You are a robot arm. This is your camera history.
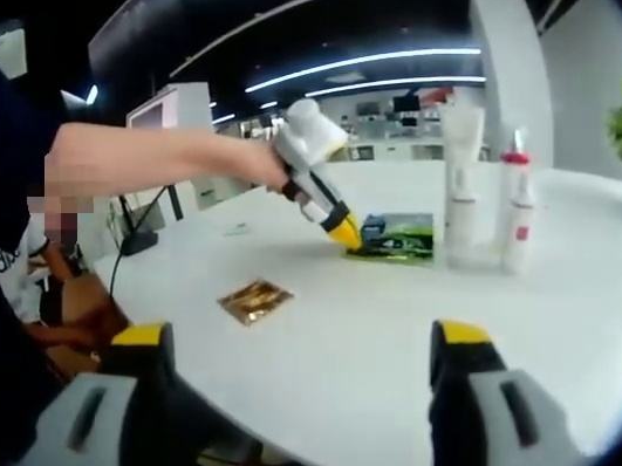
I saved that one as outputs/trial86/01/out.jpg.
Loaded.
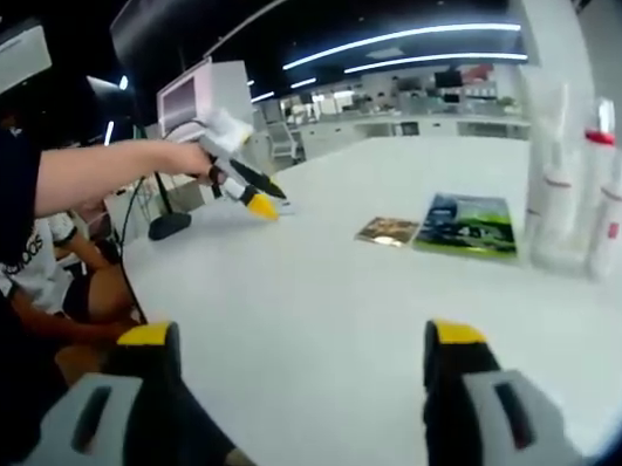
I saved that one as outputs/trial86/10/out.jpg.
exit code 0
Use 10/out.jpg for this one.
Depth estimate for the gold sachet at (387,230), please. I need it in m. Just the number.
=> 0.294
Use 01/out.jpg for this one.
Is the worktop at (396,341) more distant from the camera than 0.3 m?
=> no
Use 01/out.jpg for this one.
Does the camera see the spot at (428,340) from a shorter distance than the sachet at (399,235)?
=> yes
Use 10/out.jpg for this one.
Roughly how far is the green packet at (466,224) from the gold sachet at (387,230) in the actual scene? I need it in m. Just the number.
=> 0.102
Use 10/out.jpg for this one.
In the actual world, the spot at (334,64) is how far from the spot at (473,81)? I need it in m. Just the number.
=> 2.801
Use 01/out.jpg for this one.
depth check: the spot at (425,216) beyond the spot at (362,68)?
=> no
